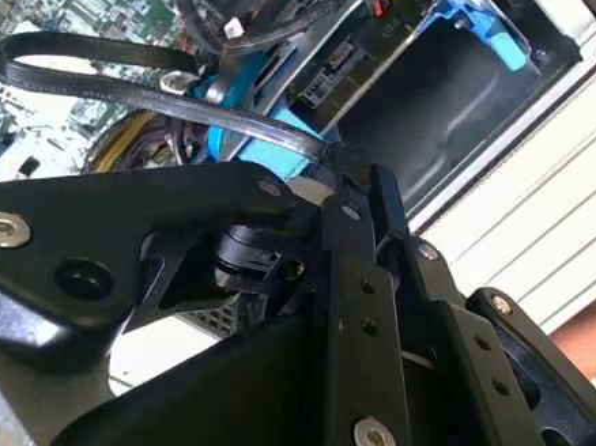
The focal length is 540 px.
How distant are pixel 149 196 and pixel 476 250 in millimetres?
371

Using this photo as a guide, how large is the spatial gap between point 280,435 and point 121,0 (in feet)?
0.949

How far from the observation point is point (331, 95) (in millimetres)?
198

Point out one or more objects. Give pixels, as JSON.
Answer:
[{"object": "blue carriers", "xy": [475, 10]}]

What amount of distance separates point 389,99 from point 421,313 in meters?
0.205

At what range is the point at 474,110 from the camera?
0.723 feet

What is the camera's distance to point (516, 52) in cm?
18.0

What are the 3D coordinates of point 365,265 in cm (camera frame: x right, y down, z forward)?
(1.2, 0.8, 9.7)

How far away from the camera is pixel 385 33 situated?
17.6 cm

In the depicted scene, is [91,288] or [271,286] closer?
[91,288]

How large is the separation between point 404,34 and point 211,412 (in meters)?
0.157

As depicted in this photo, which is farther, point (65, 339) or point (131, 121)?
point (131, 121)

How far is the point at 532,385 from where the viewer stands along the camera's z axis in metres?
0.101

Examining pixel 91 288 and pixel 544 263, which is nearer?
pixel 91 288

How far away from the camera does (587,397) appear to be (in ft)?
0.308

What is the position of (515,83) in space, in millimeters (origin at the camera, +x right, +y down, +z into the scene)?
(86, -55, 205)

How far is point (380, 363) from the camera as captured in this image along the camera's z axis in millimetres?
77

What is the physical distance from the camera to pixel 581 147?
37.5 cm
